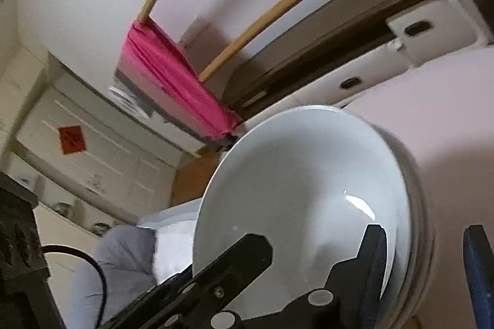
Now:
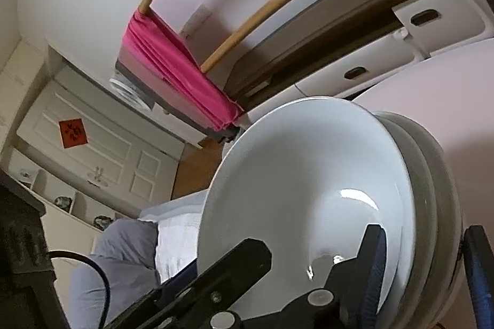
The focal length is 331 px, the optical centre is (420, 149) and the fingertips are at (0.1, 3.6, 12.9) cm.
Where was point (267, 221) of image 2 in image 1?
[265, 224]
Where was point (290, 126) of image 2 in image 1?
[287, 132]
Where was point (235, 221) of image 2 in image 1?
[232, 225]
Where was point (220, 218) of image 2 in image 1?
[216, 222]
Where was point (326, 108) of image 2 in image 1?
[323, 116]
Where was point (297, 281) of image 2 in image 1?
[293, 284]
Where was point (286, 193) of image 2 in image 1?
[283, 197]
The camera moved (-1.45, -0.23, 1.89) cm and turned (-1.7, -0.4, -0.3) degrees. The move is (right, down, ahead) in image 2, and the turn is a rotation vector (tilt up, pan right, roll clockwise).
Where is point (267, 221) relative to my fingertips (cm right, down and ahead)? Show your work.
In image 1: (265, 224)
Lens distortion: too large to triangulate
Depth by eye ~ 16.7 cm
Right of the camera ~ -8.5 cm
Down from the camera ~ 4.0 cm
From the fingertips = (right, down, depth) - fingertips = (-8.5, 4.0, 16.7) - (0.1, 3.6, 12.9) = (-8.6, 0.4, 3.8) cm
Is that point where the fingertips would close? no
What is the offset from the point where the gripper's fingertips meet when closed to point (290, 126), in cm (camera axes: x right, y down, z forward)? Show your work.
In image 1: (287, 132)
Lens distortion: too large to triangulate
Depth by eye ~ 15.6 cm
Right of the camera ~ -6.5 cm
Down from the camera ~ -1.1 cm
From the fingertips = (right, down, depth) - fingertips = (-6.5, -1.1, 15.6) - (0.1, 3.6, 12.9) = (-6.6, -4.7, 2.7) cm
Is that point where the fingertips would close? no
